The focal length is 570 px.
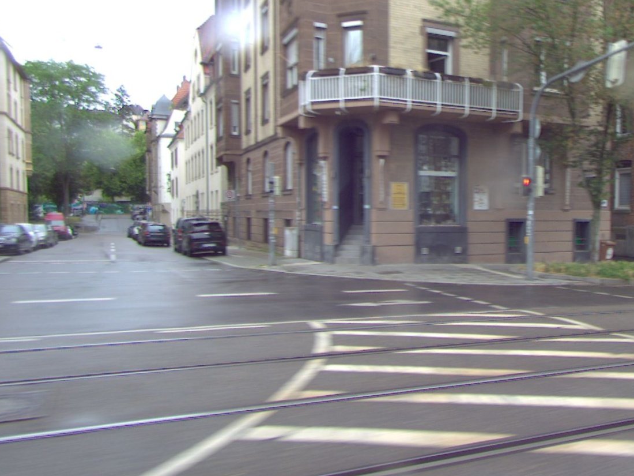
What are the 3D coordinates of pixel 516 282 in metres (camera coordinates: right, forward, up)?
(5.09, 14.01, -1.10)

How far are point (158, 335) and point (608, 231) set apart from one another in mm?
24107

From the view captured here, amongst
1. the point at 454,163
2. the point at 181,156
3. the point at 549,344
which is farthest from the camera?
the point at 181,156

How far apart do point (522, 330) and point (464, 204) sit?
12.4 meters

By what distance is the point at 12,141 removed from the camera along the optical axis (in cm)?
5985

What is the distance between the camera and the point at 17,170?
205 feet

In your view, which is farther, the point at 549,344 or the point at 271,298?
the point at 271,298

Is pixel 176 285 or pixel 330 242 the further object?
pixel 330 242

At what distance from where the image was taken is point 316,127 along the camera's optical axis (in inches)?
754

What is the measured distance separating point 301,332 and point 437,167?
13231 millimetres

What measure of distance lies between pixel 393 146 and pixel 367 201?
197 centimetres

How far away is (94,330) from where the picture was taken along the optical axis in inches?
308

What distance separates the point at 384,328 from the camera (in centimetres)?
780

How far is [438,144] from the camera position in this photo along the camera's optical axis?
75.5ft

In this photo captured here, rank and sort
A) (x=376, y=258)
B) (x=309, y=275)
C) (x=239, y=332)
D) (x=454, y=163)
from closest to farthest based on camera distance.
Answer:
(x=239, y=332) < (x=309, y=275) < (x=376, y=258) < (x=454, y=163)

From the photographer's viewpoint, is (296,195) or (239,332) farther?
(296,195)

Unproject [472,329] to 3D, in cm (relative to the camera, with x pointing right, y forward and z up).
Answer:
(216, 766, -122)

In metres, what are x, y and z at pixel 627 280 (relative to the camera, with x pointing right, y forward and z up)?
(9.12, 15.65, -1.20)

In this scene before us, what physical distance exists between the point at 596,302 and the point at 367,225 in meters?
9.26

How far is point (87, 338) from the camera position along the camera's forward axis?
7.43 m

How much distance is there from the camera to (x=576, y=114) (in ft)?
57.5

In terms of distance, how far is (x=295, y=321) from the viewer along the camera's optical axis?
27.3 feet

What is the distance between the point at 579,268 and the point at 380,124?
24.7ft
